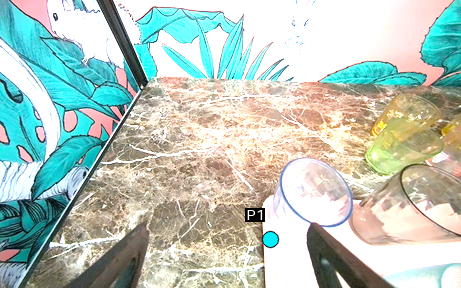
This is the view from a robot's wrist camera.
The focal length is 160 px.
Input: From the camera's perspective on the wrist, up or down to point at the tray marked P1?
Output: down
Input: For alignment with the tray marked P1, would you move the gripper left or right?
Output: right
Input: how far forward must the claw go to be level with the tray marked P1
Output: 4.8 inches
